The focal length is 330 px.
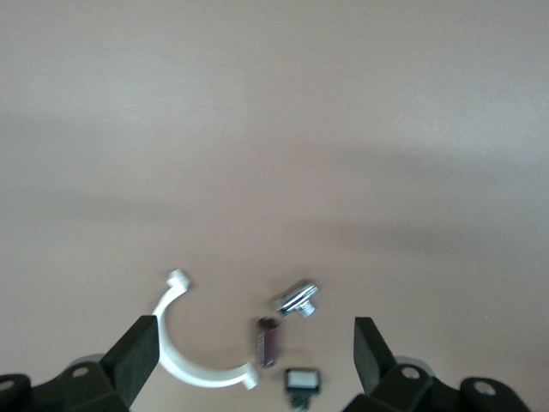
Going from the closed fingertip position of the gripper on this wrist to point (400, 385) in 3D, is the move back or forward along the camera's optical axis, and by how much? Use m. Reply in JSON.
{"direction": "back", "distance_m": 0.066}

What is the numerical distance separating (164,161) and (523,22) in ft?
1.477

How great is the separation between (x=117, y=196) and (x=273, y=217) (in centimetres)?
20.5

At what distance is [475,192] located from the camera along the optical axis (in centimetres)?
42.2

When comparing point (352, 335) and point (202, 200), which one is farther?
point (352, 335)

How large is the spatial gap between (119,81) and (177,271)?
0.250 metres

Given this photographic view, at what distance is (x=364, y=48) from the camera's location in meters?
0.384

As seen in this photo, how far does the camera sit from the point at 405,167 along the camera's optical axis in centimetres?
41.6

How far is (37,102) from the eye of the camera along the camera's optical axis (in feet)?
1.322

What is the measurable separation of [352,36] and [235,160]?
0.199m

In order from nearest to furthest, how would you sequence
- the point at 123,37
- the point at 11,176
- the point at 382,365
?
1. the point at 382,365
2. the point at 123,37
3. the point at 11,176

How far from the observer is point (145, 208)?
0.433 metres

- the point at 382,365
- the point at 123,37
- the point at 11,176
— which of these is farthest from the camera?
the point at 11,176

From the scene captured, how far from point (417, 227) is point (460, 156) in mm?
102

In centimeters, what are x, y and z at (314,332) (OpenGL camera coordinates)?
(5.3, -17.5, -47.3)

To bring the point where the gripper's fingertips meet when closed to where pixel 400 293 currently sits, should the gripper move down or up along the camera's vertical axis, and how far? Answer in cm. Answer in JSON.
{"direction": "down", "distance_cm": 5.3}

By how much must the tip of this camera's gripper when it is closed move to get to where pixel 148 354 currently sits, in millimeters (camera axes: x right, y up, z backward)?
(-44, 1, 24)

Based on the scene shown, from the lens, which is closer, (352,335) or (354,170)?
(354,170)

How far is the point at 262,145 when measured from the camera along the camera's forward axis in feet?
1.351

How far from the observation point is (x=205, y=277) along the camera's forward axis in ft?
1.495

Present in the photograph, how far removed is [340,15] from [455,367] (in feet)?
1.653

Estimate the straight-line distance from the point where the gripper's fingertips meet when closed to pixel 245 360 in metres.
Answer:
0.361

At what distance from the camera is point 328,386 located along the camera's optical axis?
0.495 metres

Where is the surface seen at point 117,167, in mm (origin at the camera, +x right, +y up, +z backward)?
(-202, 53, -421)

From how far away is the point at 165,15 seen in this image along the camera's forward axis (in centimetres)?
37.8

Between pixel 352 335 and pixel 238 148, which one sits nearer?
pixel 238 148

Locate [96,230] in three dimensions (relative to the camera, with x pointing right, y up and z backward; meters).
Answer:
(-0.241, -0.028, -0.441)
